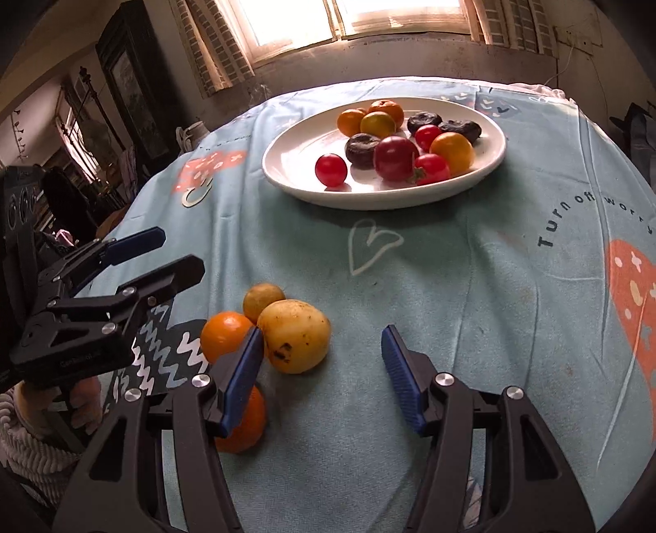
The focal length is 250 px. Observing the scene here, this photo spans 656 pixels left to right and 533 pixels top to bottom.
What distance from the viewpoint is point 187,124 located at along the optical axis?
129.3cm

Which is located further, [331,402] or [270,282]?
[270,282]

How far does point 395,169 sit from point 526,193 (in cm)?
11.3

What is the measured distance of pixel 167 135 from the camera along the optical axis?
1197mm

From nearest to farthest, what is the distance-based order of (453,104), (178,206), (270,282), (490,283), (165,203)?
(490,283) → (270,282) → (453,104) → (178,206) → (165,203)

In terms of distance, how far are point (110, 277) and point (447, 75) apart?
3.912 ft

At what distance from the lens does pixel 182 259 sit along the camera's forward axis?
12.3cm

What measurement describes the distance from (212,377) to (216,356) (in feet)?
0.18

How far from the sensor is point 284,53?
2.731 ft

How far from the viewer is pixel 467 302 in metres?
0.12

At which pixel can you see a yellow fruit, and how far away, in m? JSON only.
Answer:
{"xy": [295, 340], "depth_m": 0.111}

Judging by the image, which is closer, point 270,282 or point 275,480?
point 275,480

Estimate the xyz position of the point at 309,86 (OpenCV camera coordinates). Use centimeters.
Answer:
(-7.2, -84.1, 95.4)

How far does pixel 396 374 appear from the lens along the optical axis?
9.4 cm

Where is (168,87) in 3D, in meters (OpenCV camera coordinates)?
(-0.985, -1.136, 1.048)

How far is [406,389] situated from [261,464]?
0.08 meters

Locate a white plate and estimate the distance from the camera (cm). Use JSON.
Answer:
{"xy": [295, 160], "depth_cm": 26.9}

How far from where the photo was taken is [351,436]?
97mm

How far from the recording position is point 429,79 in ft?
1.38
